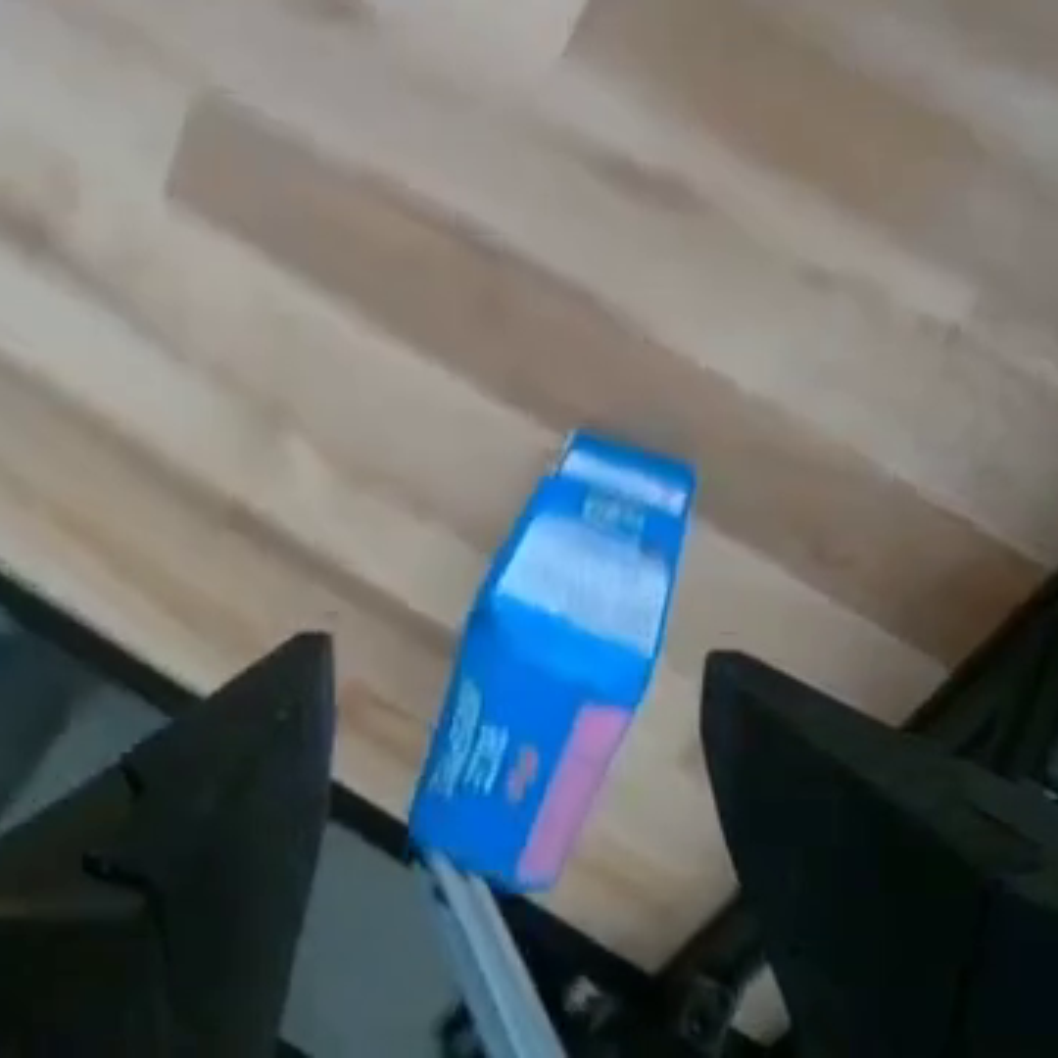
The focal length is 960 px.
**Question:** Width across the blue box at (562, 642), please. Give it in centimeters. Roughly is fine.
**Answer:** roughly 4 cm

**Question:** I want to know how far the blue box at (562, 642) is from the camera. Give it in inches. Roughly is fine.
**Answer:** roughly 8 in

